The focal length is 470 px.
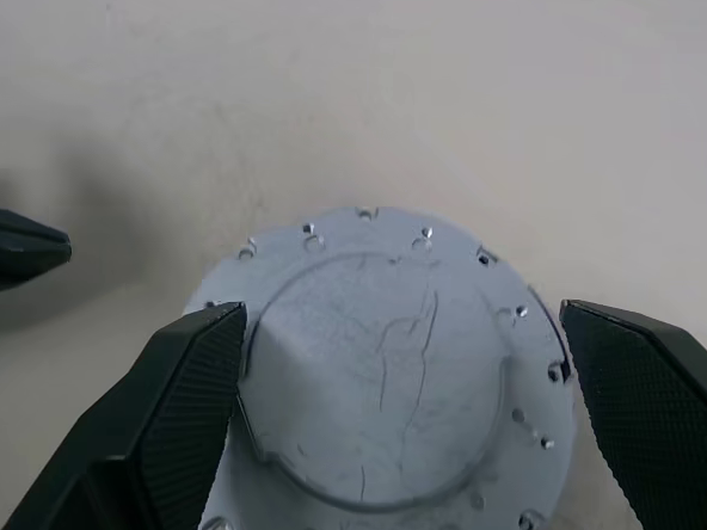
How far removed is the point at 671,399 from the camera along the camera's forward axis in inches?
2.63

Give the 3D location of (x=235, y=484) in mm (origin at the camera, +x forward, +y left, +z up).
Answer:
(86, 22, -41)

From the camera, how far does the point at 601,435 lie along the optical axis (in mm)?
82

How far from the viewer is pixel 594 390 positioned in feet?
0.279

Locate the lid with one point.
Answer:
(379, 370)

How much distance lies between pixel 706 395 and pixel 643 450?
0.58 inches

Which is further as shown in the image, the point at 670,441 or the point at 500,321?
the point at 500,321

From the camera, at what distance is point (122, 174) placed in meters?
0.194

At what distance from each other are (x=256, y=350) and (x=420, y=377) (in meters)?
0.034

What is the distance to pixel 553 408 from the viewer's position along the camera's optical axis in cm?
9.1

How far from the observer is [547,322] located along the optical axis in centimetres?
9.9

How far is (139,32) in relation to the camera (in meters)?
0.258

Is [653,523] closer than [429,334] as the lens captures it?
Yes

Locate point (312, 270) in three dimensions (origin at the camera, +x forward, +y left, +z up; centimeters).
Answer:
(10.6, 0.9, -0.1)

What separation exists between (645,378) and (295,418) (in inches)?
2.37

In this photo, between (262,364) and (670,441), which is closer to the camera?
(670,441)

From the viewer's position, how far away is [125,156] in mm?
201

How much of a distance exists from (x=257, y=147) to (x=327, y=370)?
136 mm
